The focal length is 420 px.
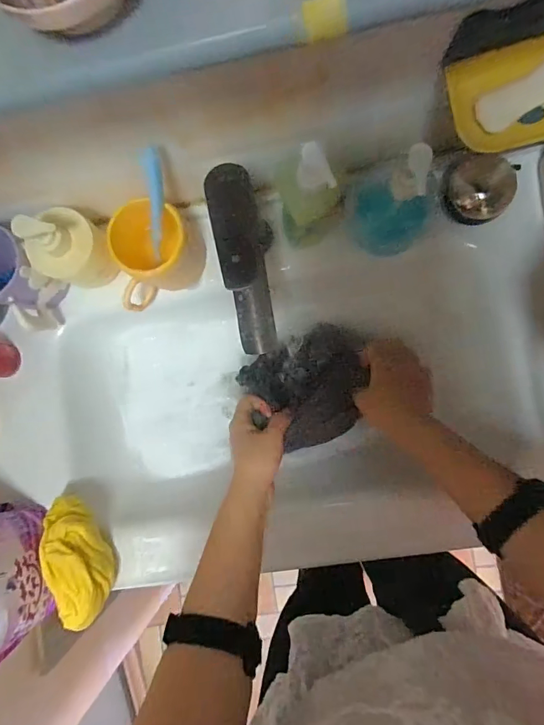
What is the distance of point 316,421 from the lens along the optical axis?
0.522m

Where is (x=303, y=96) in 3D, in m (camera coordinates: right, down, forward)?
(0.032, -0.275, 0.433)

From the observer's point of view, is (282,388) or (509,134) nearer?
(509,134)

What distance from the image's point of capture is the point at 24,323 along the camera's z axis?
1.599 feet

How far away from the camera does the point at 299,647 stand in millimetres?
430

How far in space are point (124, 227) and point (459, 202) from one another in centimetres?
38.4

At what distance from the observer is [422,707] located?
0.261 metres

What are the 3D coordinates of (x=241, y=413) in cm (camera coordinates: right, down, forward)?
(-3.6, 6.0, 49.3)

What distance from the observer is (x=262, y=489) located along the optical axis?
0.436 m

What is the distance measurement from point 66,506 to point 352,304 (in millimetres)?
466

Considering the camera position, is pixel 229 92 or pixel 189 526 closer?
pixel 229 92

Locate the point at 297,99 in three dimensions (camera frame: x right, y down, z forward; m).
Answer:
(0.026, -0.275, 0.437)

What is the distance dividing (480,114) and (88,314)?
522 mm

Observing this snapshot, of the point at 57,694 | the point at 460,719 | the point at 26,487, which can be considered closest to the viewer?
the point at 460,719

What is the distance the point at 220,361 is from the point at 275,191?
0.273 meters

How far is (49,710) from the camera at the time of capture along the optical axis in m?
0.698

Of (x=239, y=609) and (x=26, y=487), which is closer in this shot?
(x=239, y=609)

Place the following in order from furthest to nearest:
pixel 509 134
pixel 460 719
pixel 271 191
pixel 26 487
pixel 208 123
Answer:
1. pixel 26 487
2. pixel 271 191
3. pixel 208 123
4. pixel 509 134
5. pixel 460 719

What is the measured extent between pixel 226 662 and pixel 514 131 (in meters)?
0.503

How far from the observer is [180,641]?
1.122 feet

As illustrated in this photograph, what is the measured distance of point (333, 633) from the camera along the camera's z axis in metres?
0.436

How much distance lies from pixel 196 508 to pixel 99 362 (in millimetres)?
257

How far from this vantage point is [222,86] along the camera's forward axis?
43.3 centimetres
